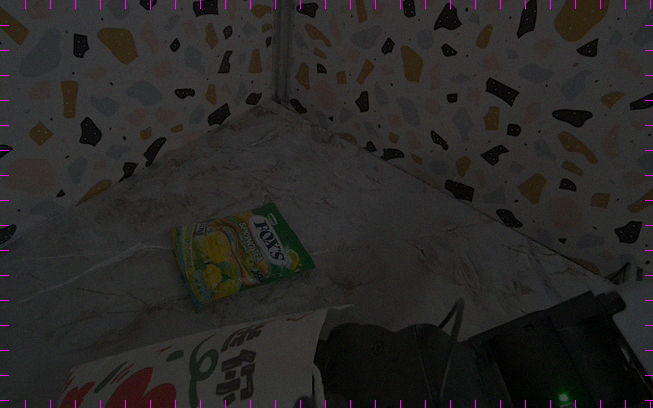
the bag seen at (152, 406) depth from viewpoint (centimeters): 20.4
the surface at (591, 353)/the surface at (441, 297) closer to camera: surface at (591, 353)
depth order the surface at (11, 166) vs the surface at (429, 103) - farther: surface at (429, 103)
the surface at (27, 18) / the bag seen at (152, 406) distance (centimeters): 45.7
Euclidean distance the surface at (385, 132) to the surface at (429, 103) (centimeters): 11.3
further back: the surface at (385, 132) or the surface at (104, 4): surface at (385, 132)
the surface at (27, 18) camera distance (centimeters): 43.9
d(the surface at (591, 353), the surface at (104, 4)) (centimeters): 61.2
